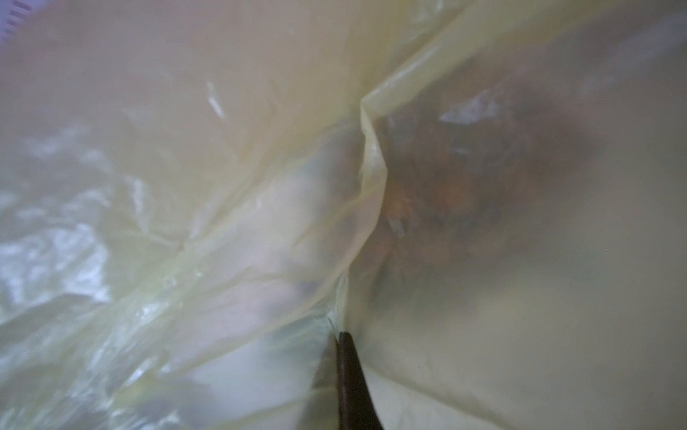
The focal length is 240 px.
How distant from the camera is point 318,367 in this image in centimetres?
15.2

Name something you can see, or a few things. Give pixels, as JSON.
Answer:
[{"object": "plastic bag", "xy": [186, 186]}]

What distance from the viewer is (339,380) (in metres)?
0.071

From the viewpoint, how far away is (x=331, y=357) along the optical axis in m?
0.080

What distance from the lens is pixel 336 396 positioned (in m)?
0.066
